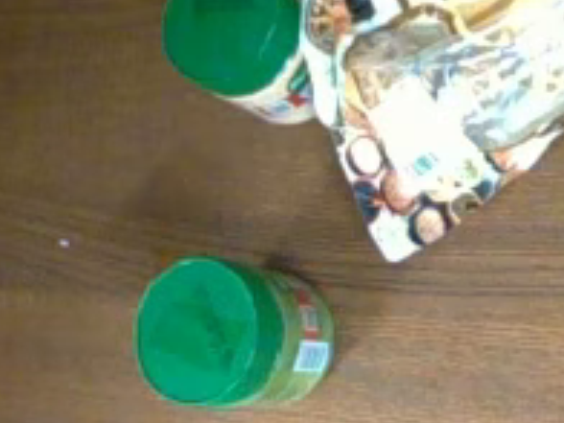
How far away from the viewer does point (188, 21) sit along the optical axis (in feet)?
1.495

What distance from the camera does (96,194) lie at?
0.574 m

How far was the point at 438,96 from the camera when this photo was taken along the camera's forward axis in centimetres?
42.6

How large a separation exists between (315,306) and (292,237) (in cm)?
5.0

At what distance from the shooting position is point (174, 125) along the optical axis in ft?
1.818

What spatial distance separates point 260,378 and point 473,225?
12.8 cm

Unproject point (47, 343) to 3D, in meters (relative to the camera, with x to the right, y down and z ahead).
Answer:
(-0.139, 0.079, 0.574)

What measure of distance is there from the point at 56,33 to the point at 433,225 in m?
0.300

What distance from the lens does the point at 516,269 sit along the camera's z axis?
44.1cm

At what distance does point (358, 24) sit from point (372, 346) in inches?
6.30

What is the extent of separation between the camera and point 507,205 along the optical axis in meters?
0.449

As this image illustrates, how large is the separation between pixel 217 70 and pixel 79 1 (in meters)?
0.200

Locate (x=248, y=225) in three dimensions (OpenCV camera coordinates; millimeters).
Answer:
(-17, 7, 518)

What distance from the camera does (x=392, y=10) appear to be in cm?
44.4

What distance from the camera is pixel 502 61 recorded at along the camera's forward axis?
0.417 m

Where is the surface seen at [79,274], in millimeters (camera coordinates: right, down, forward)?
(-120, 37, 570)

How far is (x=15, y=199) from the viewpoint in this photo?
0.606 m

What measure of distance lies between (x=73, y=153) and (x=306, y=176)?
166 millimetres
